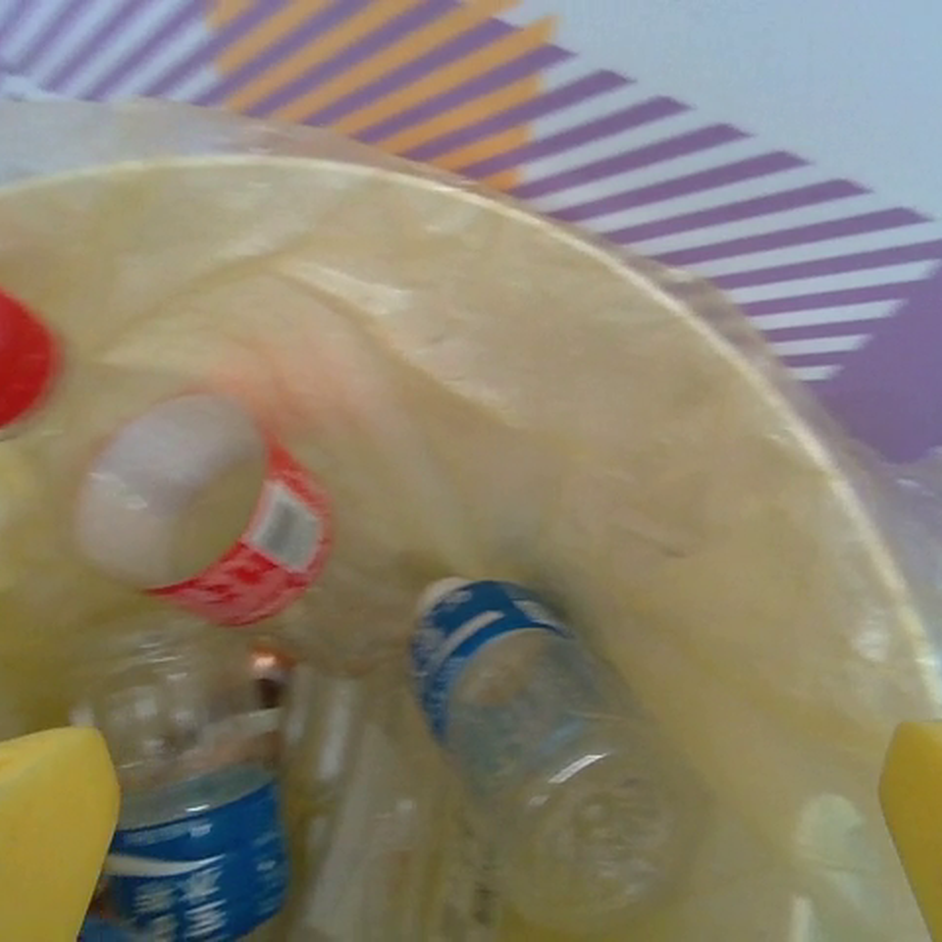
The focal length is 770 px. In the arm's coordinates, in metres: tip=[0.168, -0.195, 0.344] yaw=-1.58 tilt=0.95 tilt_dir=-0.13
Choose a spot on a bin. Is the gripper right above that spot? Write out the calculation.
Bin: pixel (650, 295)
Going straight down, the gripper lands at: (392, 844)
Error right in the image ≈ 0.043 m
Error up in the image ≈ 0.106 m
Image right, in the arm's axes = (cos(yaw), sin(yaw)) = (cos(-1.58), sin(-1.58)) = (-0.009, -1.000)
Image up, in the arm's axes = (-sin(yaw), cos(yaw)) = (1.000, -0.009)
Move = error right · image right + error up · image up = 0.043 · (-0.009, -1.000) + 0.106 · (1.000, -0.009) = (0.106, -0.044) m
New position = tip + move = (0.168, -0.195) + (0.106, -0.044) = (0.274, -0.239) m
Length of the move = √(0.106² + (-0.044)²) = 0.115 m
Lined up (within 0.02 m)? 0.115 ≥ 0.02, so no
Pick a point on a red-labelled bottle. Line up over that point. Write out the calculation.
Red-labelled bottle: pixel (209, 511)
Going straight down, the gripper lands at: (392, 844)
Error right in the image ≈ -0.062 m
Error up in the image ≈ 0.079 m
Image right, in the arm's axes = (cos(yaw), sin(yaw)) = (cos(-1.58), sin(-1.58)) = (-0.009, -1.000)
Image up, in the arm's axes = (-sin(yaw), cos(yaw)) = (1.000, -0.009)
Move = error right · image right + error up · image up = -0.062 · (-0.009, -1.000) + 0.079 · (1.000, -0.009) = (0.080, 0.061) m
New position = tip + move = (0.168, -0.195) + (0.080, 0.061) = (0.248, -0.134) m
Length of the move = √(0.080² + 0.061²) = 0.101 m
Lined up before the move (within 0.02 m)? 0.101 ≥ 0.02, so no
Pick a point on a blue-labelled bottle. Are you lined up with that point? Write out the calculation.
Blue-labelled bottle: pixel (542, 736)
Going straight down, the gripper lands at: (392, 844)
Error right in the image ≈ 0.040 m
Error up in the image ≈ 0.027 m
Image right, in the arm's axes = (cos(yaw), sin(yaw)) = (cos(-1.58), sin(-1.58)) = (-0.009, -1.000)
Image up, in the arm's axes = (-sin(yaw), cos(yaw)) = (1.000, -0.009)
Move = error right · image right + error up · image up = 0.040 · (-0.009, -1.000) + 0.027 · (1.000, -0.009) = (0.027, -0.040) m
New position = tip + move = (0.168, -0.195) + (0.027, -0.040) = (0.195, -0.235) m
Length of the move = √(0.027² + (-0.040)²) = 0.048 m
Lined up (within 0.02 m)? 0.048 ≥ 0.02, so no
